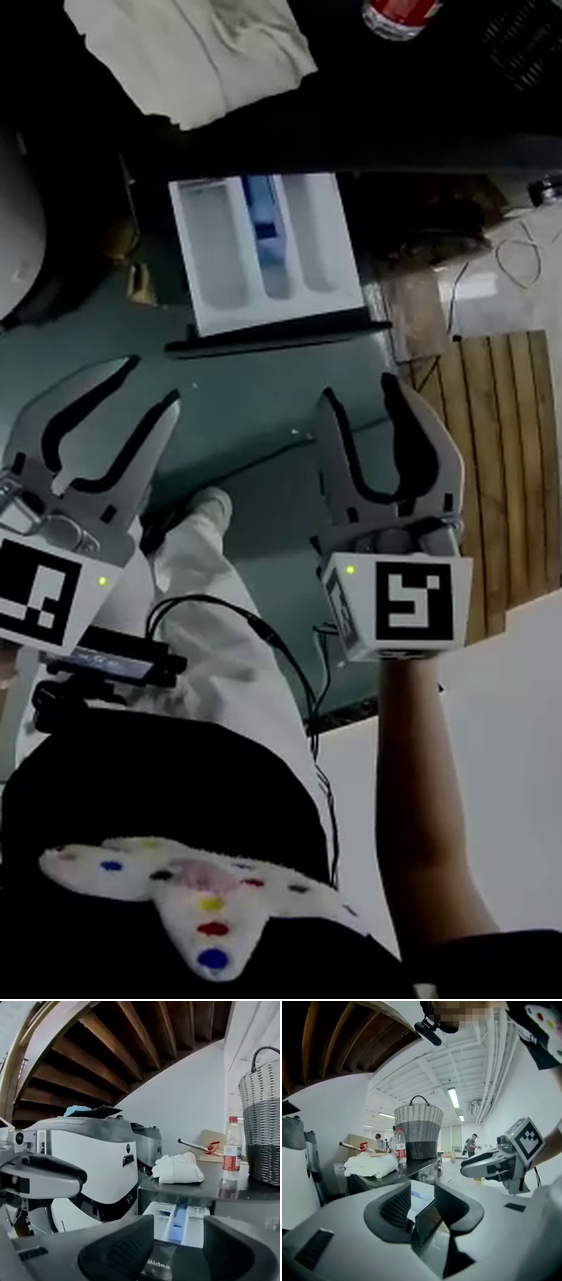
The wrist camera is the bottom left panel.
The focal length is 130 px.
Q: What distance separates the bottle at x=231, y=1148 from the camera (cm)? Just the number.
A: 34.6
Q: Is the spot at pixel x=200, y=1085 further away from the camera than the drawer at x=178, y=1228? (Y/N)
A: Y
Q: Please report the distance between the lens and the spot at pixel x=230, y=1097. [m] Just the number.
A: 3.312
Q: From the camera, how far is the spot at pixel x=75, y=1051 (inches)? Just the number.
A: 39.3
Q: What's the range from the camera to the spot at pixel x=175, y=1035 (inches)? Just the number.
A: 50.6
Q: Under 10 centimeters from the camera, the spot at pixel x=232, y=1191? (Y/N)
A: N
